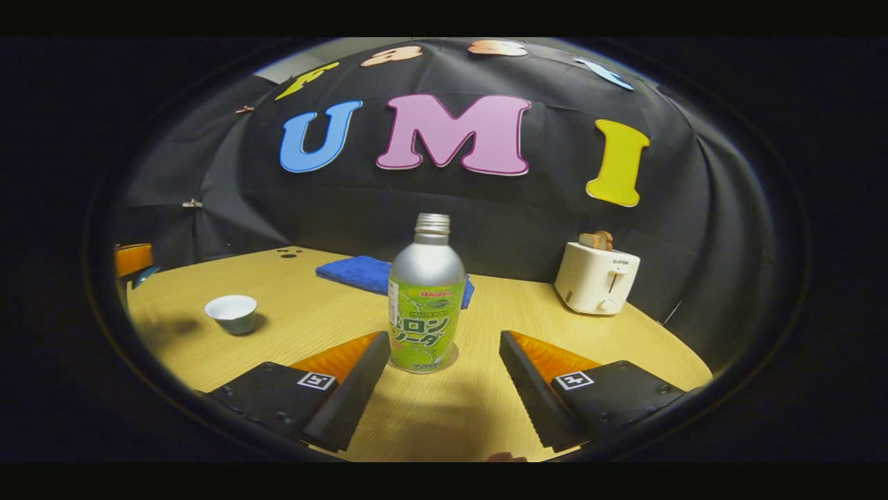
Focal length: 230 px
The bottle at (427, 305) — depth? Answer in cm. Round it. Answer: Approximately 18 cm.
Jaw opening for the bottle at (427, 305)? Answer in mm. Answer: Approximately 64 mm.
